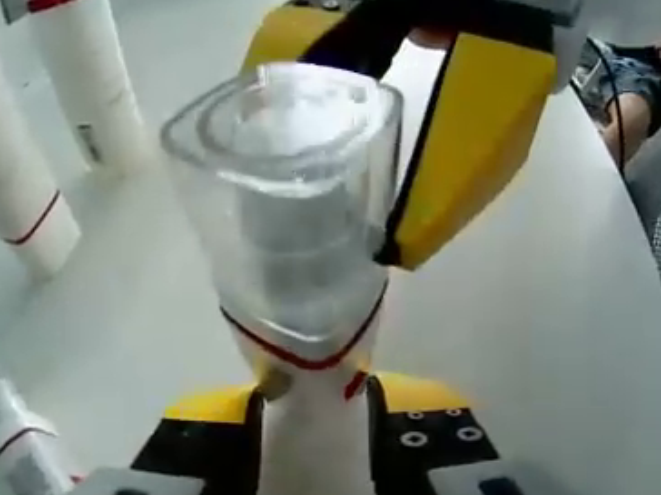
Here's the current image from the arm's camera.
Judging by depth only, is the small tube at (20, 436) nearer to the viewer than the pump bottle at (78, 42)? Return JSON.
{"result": true}

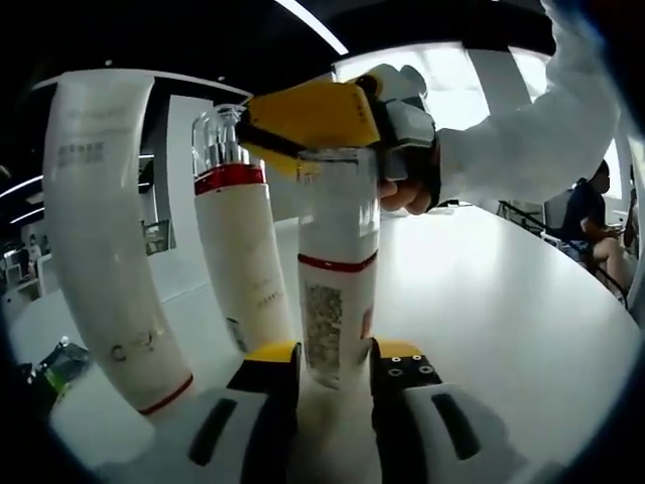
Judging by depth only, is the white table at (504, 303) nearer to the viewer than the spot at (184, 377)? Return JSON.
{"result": false}

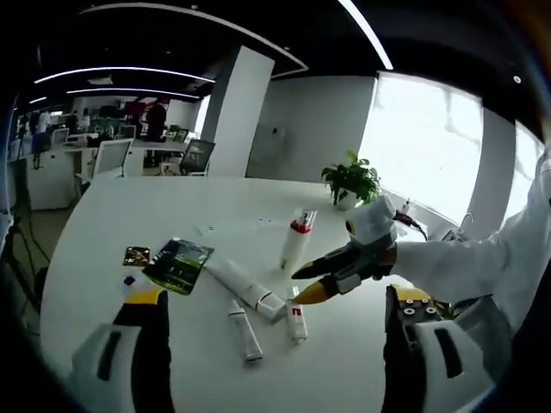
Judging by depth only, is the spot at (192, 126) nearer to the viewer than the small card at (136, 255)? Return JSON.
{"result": false}

